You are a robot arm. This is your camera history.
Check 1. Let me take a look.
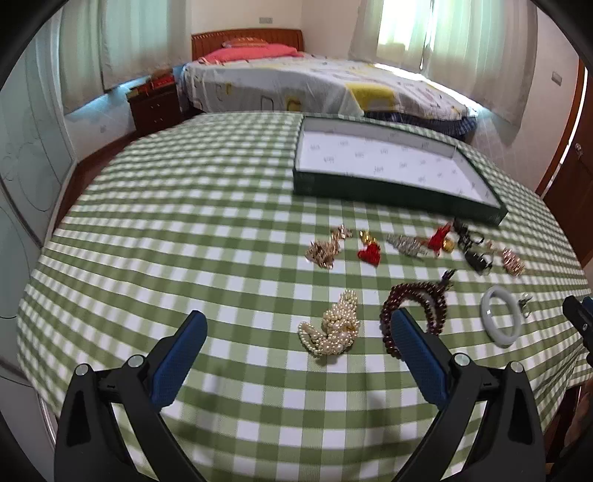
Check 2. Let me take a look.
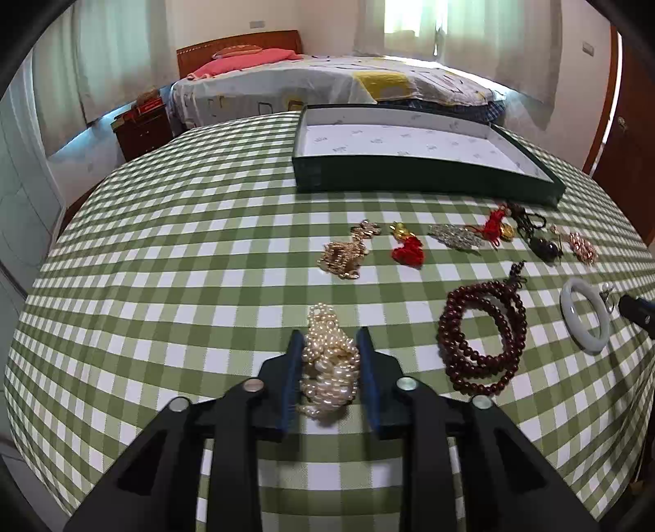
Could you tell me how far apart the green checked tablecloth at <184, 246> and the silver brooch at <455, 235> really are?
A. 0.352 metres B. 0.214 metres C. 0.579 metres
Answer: B.
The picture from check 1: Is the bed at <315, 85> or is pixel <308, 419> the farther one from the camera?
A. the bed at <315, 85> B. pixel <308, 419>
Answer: A.
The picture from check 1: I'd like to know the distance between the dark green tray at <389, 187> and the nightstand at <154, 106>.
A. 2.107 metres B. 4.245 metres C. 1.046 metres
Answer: A.
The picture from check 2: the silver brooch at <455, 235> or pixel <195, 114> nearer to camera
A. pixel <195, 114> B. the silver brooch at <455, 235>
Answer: B.
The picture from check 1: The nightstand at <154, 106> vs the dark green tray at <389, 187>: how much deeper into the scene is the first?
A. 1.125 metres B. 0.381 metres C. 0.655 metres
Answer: A.
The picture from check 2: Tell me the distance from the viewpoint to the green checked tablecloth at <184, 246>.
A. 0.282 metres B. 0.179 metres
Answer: B.
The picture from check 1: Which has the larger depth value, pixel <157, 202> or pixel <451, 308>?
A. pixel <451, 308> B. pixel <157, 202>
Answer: B.
